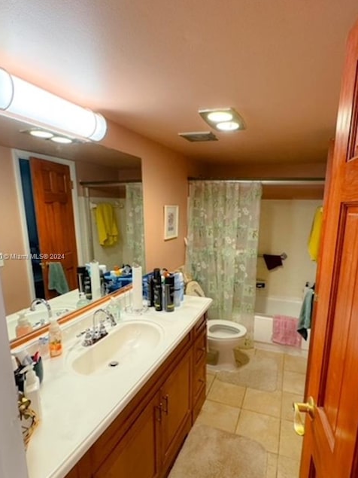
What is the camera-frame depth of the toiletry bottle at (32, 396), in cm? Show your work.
Edges: (33, 369), (37, 420)
Real size across the line of sight ≈ 17.1 cm
Apparent size = √((37 - 33)² + (420 - 369)²) = 51 px
Focal length ≈ 260 px
Depth = focal length · real size / apparent size = 260 · 17.1 / 51 = 87.2 cm
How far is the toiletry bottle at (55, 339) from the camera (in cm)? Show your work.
Edges: (53, 320), (56, 357)
Real size across the line of sight ≈ 18.0 cm
Apparent size = √((56 - 53)² + (357 - 320)²) = 37 px
Depth = focal length · real size / apparent size = 260 · 18.0 / 37 = 126.5 cm
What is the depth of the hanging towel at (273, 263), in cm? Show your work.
Edges: (262, 258), (283, 258)
Real size across the line of sight ≈ 27.8 cm
Apparent size = 283 - 262 = 21 px
Depth = focal length · real size / apparent size = 260 · 27.8 / 21 = 344.2 cm
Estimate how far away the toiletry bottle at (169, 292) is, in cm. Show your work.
Edges: (168, 273), (169, 312)
Real size across the line of sight ≈ 27.9 cm
Apparent size = √((169 - 168)² + (312 - 273)²) = 39 px
Depth = focal length · real size / apparent size = 260 · 27.9 / 39 = 186.0 cm
